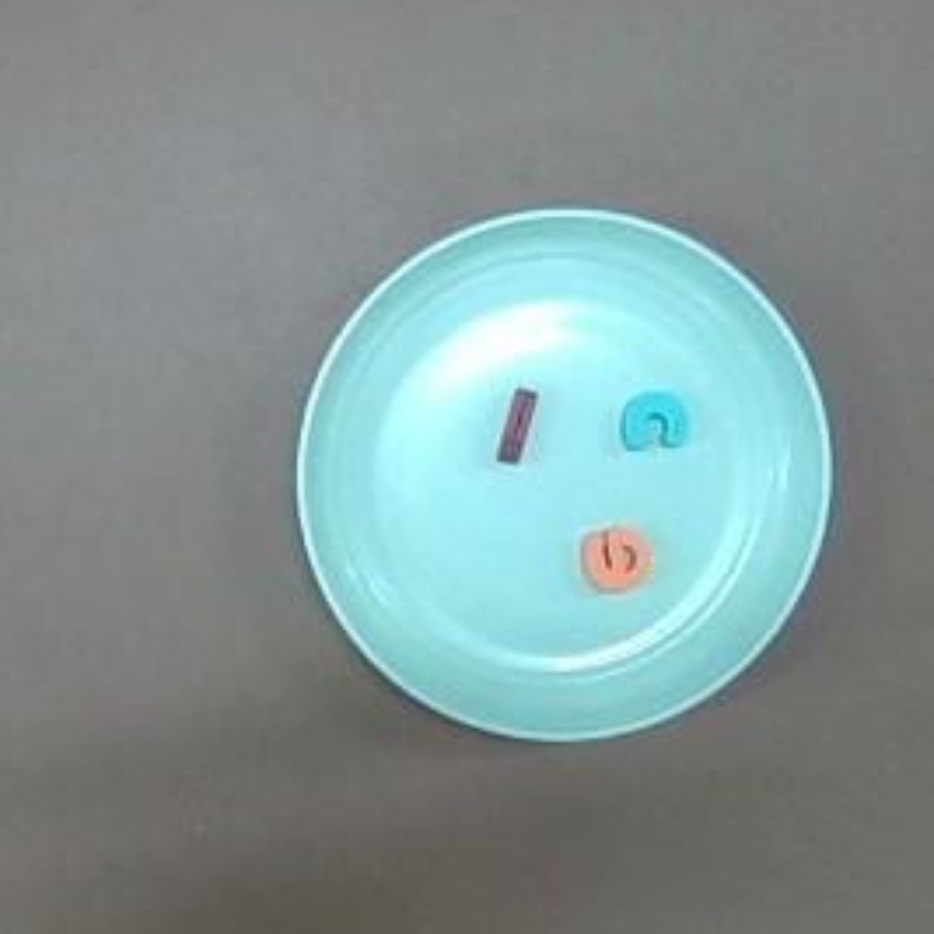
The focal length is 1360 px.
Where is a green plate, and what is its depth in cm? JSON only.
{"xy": [453, 536], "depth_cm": 52.0}
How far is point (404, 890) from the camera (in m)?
0.54
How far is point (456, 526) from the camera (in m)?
0.52
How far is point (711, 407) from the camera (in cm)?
51.3
